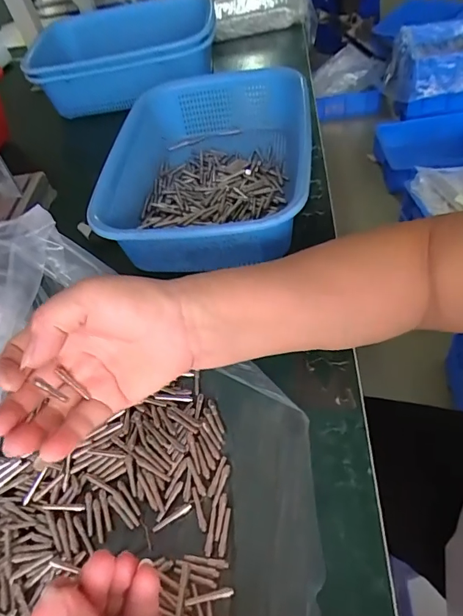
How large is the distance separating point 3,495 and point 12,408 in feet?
0.335

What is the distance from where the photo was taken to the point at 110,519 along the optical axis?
1.006 feet

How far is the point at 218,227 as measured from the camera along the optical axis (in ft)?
1.215

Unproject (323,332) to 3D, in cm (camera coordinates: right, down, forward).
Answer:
(6.7, 1.8, 32.5)

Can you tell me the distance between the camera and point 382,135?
1.768 m

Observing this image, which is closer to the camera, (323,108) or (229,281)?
(229,281)

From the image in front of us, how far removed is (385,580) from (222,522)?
0.335 ft

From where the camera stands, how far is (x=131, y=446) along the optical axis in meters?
0.330

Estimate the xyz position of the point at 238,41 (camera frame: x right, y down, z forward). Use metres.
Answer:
(0.013, -0.508, 0.848)

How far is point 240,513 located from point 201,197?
33.1 centimetres

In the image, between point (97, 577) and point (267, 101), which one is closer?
point (97, 577)

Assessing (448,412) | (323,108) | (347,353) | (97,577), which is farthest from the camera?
(323,108)

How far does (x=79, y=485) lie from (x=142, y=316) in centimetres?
14.4

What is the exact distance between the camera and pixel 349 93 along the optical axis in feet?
6.544

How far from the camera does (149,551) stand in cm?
29.1

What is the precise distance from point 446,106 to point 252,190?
4.909 feet

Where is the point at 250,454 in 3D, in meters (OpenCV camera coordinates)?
(0.013, 0.105, 0.319)

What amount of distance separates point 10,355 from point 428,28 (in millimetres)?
1963

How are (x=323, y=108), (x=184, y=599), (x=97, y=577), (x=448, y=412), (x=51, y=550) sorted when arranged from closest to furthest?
1. (x=97, y=577)
2. (x=184, y=599)
3. (x=51, y=550)
4. (x=448, y=412)
5. (x=323, y=108)

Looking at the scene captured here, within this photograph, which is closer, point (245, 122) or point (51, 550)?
point (51, 550)

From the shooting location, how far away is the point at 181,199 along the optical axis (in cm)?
50.7

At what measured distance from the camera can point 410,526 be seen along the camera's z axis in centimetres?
53.6

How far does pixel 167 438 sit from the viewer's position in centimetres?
33.1
